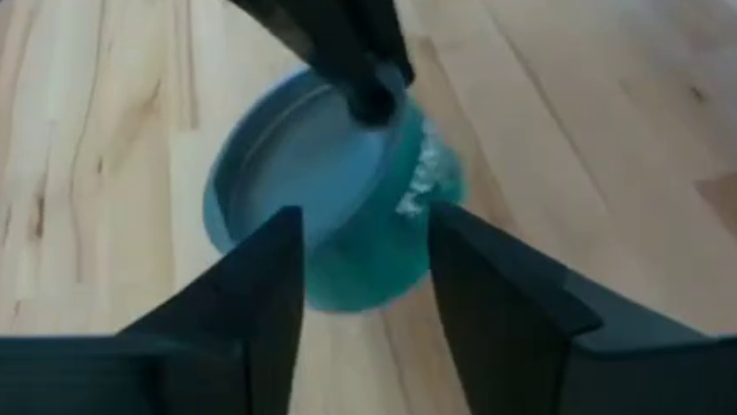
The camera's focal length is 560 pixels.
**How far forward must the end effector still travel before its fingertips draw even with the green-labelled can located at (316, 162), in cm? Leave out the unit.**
6.5

